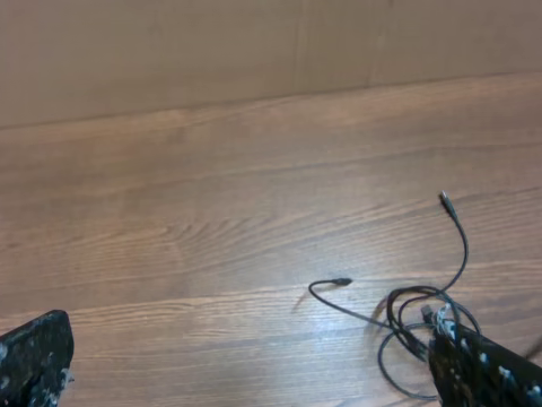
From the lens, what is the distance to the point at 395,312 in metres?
0.552

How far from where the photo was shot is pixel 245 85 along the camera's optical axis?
27.61 inches

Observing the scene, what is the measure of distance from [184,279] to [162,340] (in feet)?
0.313

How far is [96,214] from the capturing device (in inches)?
24.77

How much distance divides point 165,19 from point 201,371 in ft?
1.737

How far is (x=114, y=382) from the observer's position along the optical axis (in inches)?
20.18

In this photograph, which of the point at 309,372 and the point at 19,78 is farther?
the point at 19,78

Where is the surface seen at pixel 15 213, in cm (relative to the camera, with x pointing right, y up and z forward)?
(-45.7, -1.7, 63.2)

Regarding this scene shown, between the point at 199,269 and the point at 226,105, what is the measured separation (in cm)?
33.5

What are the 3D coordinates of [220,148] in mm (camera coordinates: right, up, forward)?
(-95, 103, 686)

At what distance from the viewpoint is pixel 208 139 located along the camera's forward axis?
69.6 cm

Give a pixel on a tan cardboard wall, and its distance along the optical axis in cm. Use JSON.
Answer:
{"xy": [121, 57], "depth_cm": 61.0}

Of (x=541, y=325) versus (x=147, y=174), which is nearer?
(x=541, y=325)

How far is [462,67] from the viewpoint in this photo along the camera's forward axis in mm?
728

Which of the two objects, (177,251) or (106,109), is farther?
(106,109)

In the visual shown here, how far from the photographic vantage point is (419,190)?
0.642m

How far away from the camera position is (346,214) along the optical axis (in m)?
0.625

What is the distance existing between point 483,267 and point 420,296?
115 mm
